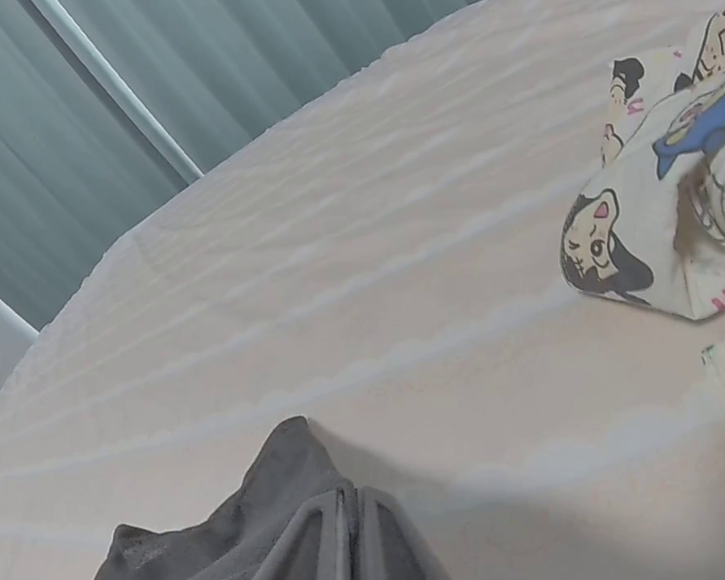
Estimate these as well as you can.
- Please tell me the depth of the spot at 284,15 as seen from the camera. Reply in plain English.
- 108.7 centimetres, roughly.
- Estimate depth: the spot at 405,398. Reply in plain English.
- Looks like 19.1 centimetres.
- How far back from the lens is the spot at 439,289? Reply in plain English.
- Its depth is about 23.3 centimetres.
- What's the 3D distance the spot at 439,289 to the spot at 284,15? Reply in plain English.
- It comes to 120.6 centimetres.
